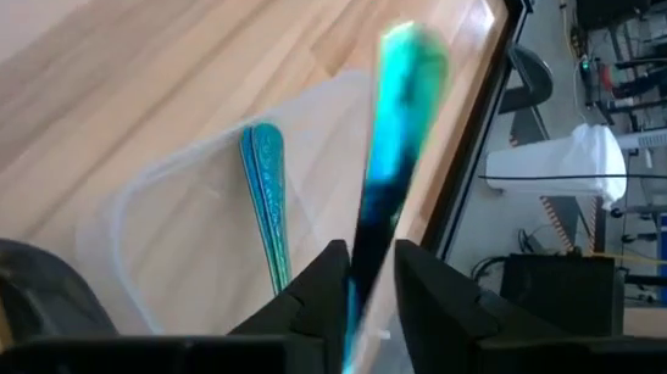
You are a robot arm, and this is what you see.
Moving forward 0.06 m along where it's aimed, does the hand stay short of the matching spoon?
Yes

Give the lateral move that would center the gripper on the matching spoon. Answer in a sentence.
The sideways correction needed to align the end effector with the matching spoon is 0.049 m left.

